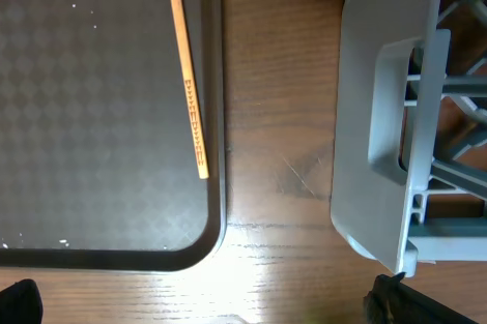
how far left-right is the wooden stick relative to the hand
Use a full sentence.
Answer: I need to move sideways to line up with the wooden stick, and the move is 1.4 centimetres to the left.
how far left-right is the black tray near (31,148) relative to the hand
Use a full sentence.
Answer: I need to move sideways to line up with the black tray, and the move is 13.6 centimetres to the left.
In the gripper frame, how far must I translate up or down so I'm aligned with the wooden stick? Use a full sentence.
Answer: The vertical component of the wooden stick's offset from the gripper axis, in the wrist image, is 7.9 centimetres up.
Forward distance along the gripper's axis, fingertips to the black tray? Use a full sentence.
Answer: Measured along the approach axis, the fingertips are short of the black tray by 18.5 centimetres.
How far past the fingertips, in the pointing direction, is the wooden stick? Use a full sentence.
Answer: The wooden stick lies ahead of the gripper tips, along the gripper axis, by 18.4 centimetres.
